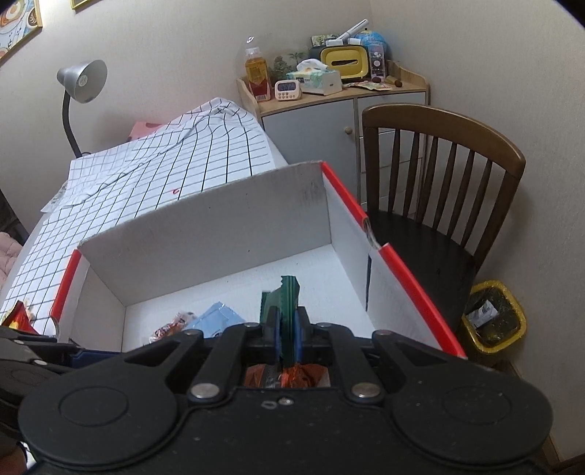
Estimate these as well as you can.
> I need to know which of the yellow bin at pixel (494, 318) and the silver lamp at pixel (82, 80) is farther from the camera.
yellow bin
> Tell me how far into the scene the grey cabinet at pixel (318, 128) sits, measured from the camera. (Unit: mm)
750
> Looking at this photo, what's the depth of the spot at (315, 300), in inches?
10.5
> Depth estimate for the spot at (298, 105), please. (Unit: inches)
27.2
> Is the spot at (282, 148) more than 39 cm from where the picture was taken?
Yep
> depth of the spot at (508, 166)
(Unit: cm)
43.1
